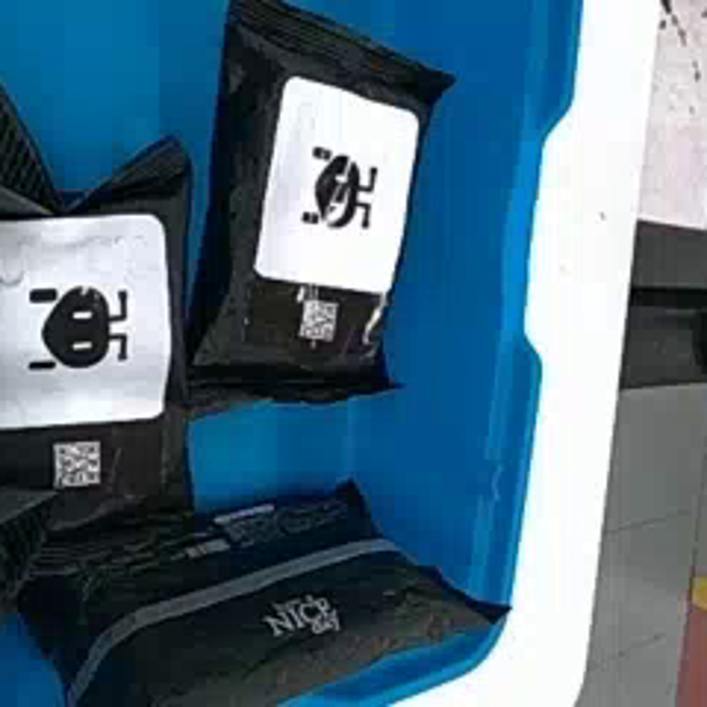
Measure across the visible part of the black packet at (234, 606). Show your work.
Physical size ≈ 12.8 cm
Edge pixels: (35, 637), (437, 575)
Size in the image = √((437 - 35)² + (637 - 575)²) = 407 px
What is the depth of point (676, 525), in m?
1.943
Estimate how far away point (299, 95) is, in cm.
21.0
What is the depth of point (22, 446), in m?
0.188
